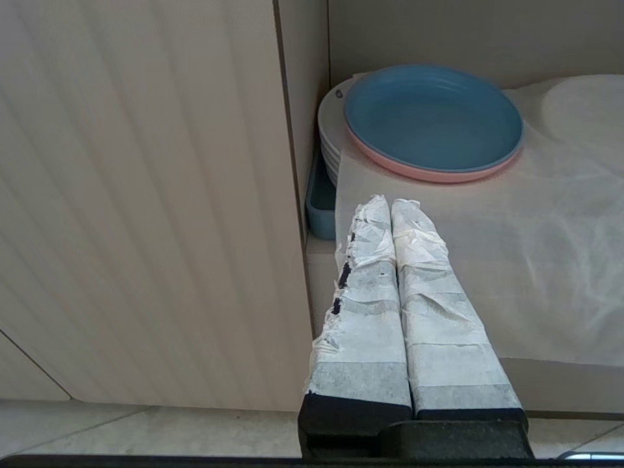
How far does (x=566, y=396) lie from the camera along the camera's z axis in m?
0.59

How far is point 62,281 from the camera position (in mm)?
465

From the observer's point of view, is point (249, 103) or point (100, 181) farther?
point (100, 181)

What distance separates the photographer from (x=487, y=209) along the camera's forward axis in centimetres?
38.5

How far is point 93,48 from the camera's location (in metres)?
0.28

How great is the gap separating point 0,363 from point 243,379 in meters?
0.33

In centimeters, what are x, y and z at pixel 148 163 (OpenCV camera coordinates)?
(-12.4, -5.4, 34.1)

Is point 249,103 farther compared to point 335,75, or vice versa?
point 335,75

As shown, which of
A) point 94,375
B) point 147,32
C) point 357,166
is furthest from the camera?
point 94,375

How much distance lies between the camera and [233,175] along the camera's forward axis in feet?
1.11

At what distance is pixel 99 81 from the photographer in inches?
11.71

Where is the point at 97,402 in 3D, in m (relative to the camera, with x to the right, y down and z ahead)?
(-0.331, 0.262, 0.688)

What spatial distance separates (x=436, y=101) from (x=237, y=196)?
281 mm

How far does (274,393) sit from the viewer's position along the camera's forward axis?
60.9 cm

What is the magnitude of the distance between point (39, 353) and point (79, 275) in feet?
0.70

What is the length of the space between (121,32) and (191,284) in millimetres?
245

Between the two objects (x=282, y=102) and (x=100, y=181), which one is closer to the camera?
(x=282, y=102)

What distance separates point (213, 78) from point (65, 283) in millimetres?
304

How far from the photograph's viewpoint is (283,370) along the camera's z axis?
0.56m

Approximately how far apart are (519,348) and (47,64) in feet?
1.68

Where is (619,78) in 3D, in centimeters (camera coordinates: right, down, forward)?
(40.2, -20.3, 51.5)

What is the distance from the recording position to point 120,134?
0.33 m

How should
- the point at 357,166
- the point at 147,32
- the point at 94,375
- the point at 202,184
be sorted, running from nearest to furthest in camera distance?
the point at 147,32 → the point at 202,184 → the point at 357,166 → the point at 94,375
